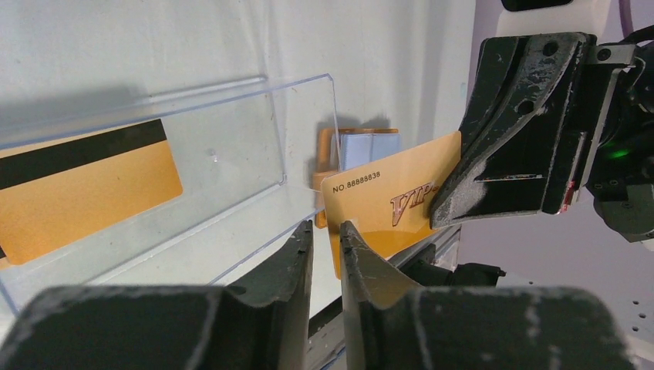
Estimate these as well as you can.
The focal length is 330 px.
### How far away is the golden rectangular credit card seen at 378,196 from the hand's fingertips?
3.0 centimeters.

